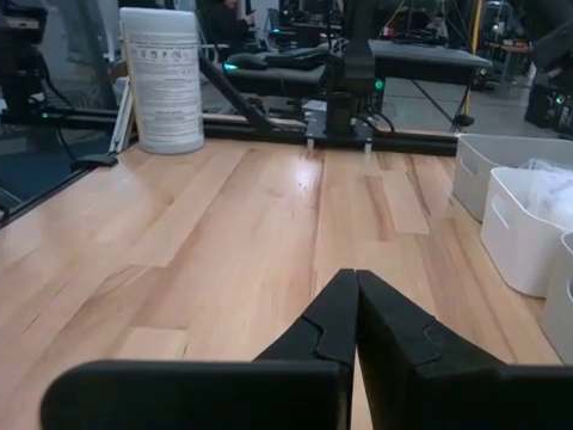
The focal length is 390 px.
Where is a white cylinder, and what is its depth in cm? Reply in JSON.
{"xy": [161, 40], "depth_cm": 55.7}
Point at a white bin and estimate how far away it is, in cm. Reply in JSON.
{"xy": [572, 157], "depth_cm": 56.4}
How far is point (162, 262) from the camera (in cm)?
37.3
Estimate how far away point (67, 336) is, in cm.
28.4
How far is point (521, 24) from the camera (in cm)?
37.6
